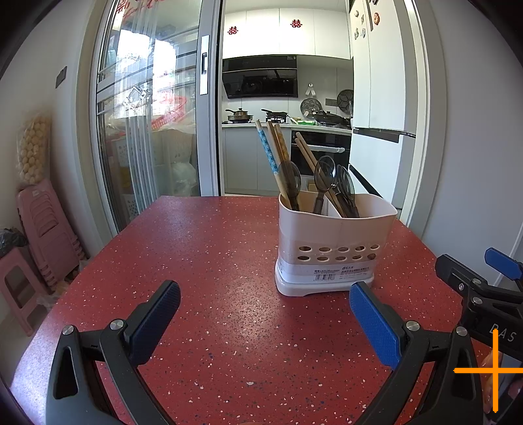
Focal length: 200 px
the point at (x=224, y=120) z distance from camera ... 2208 mm
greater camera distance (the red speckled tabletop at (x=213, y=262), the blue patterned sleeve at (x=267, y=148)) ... the red speckled tabletop
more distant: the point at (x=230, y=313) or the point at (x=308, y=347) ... the point at (x=230, y=313)
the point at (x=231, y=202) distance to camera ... 592 mm
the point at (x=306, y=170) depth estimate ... 1958 mm
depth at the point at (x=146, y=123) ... 614 mm
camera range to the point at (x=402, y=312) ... 231 mm
